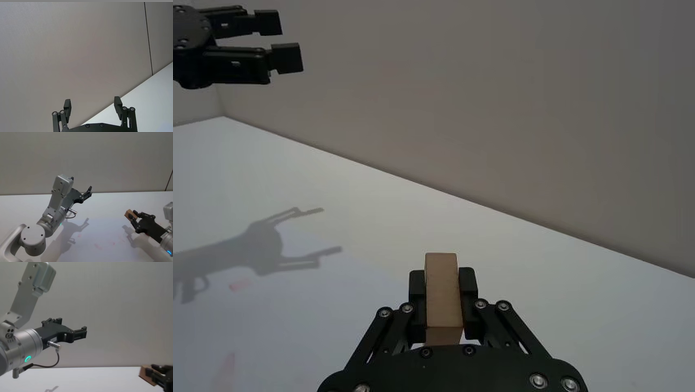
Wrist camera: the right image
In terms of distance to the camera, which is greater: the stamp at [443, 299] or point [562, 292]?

Point [562, 292]

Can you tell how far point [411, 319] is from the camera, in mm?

About 142 mm

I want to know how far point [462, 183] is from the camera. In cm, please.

About 46.6 cm

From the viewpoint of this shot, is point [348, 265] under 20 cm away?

No

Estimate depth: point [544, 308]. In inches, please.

About 12.3 in

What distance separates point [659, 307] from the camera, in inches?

About 12.7 in

